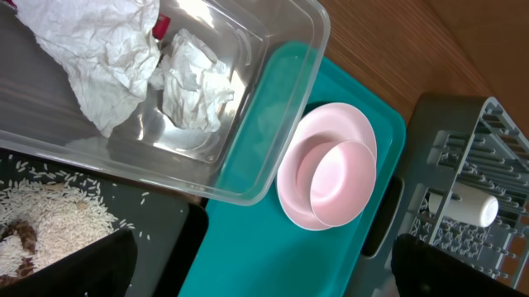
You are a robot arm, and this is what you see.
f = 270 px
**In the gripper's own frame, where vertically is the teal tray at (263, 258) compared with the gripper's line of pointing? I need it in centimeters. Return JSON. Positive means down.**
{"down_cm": 23.2}

